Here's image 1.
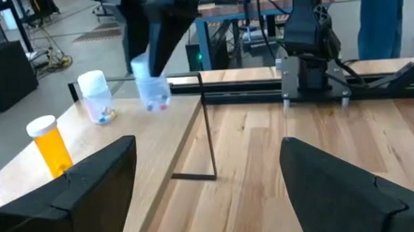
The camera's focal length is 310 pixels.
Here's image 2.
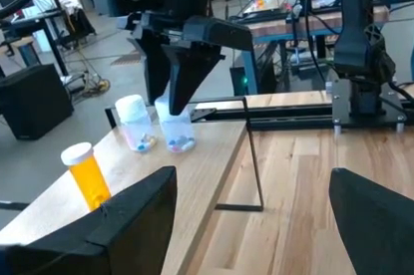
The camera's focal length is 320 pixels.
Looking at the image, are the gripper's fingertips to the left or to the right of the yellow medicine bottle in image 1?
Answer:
right
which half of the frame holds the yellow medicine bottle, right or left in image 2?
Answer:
left
